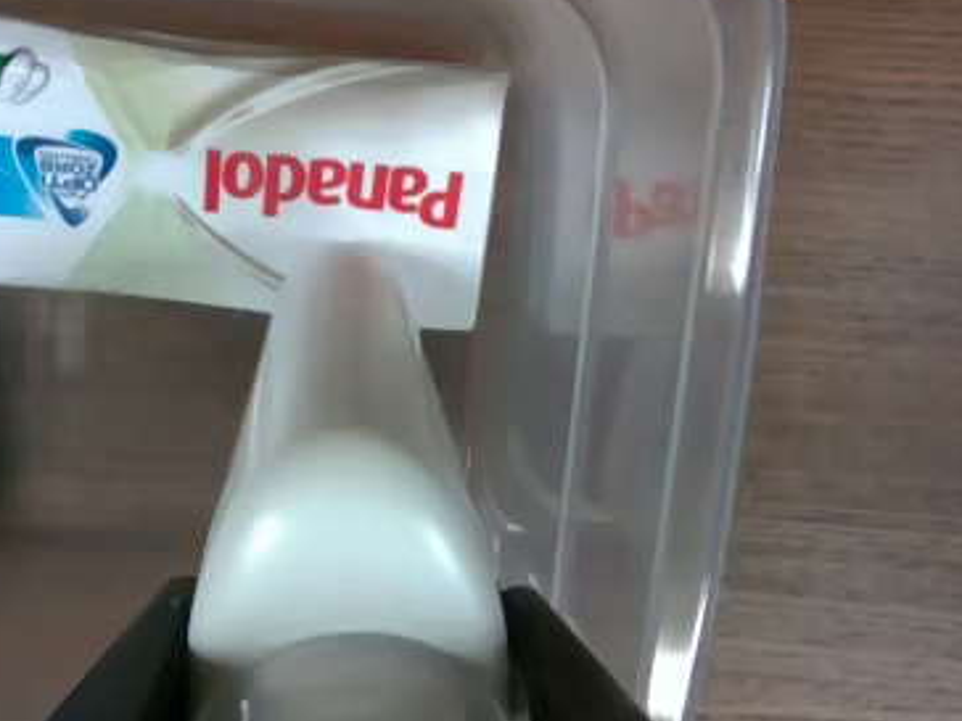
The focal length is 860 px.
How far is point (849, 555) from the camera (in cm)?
20.9
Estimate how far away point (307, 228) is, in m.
0.155
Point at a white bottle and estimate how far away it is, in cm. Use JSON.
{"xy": [347, 614], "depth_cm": 7.8}
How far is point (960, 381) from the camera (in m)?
0.201
